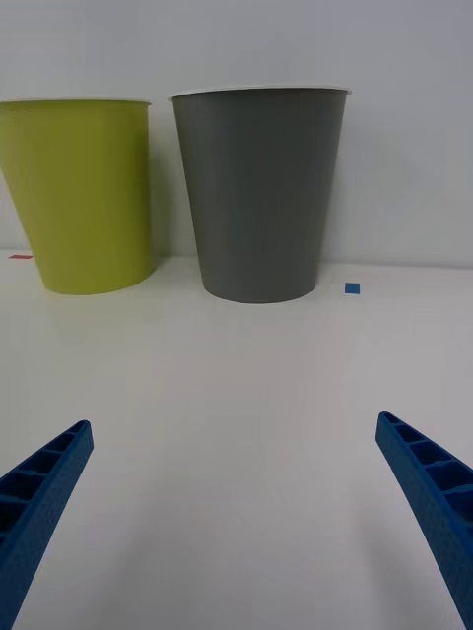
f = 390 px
Q: Find which of pixel (209,456) and the gray bin at (260,192) lies farther from the camera.
A: the gray bin at (260,192)
Q: Tell me how much more distant pixel (177,79) is than pixel (225,320). Round it. Say it as you would aloud.
A: ten centimetres
Q: What distance separates pixel (225,320) from the gray bin at (260,192)? Round it. Say it as you would aloud.
A: fourteen centimetres
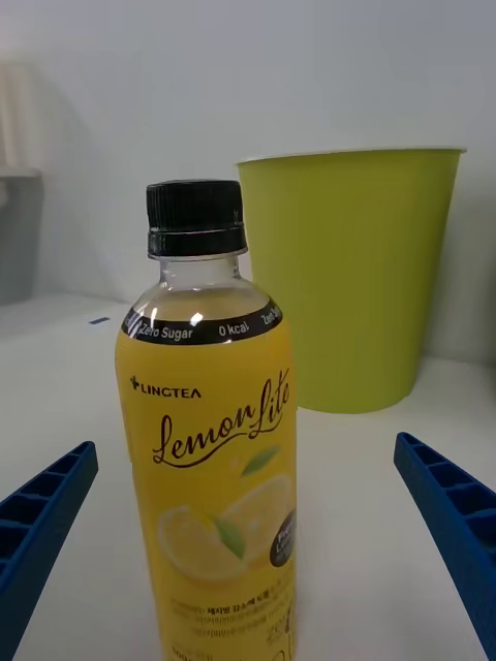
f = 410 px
Q: Find which of the bottle at (212,465) and pixel (293,12) lies farther from the camera.
A: pixel (293,12)
Q: Tell me how much more distant pixel (264,116) is than pixel (385,556). Round it. Say it as you would aloud.
A: twenty-eight centimetres
Q: What distance separates pixel (16,180) from the bottle at (212,465)? Round it. Say it as you would aloud.
A: ninety-six centimetres
